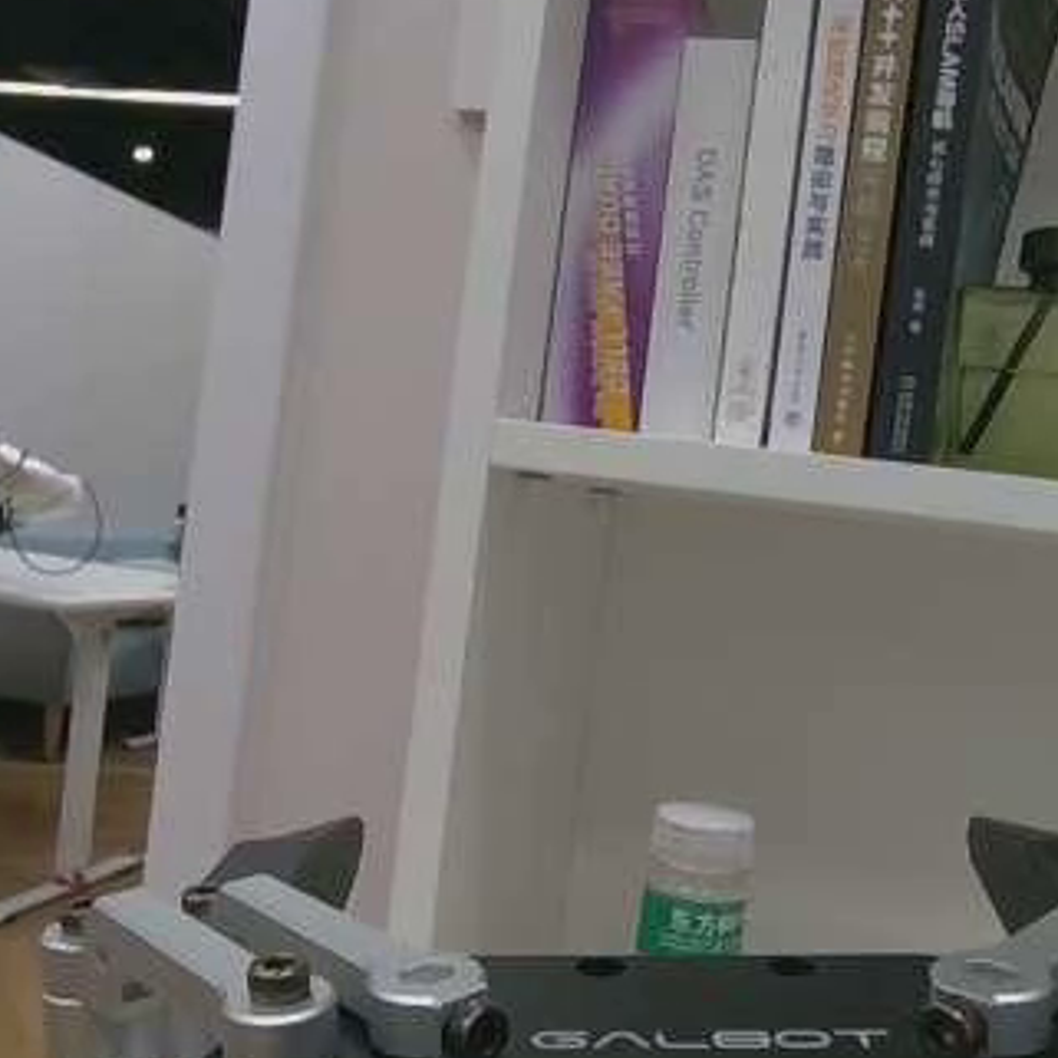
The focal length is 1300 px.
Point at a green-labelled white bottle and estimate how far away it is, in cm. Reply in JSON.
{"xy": [697, 881], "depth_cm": 49.3}
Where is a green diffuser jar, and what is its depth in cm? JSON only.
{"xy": [1056, 357], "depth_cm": 55.2}
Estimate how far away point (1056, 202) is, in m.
0.676
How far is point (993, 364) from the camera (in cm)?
56.0
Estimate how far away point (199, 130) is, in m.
6.295
